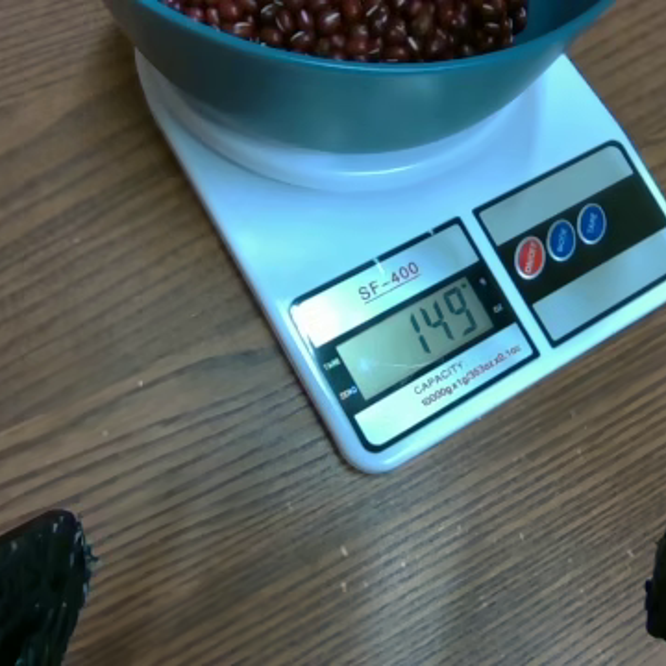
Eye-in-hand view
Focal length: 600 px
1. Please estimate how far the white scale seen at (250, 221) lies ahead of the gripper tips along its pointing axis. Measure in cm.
12.6 cm
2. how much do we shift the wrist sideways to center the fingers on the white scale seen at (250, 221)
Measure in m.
0.043 m left
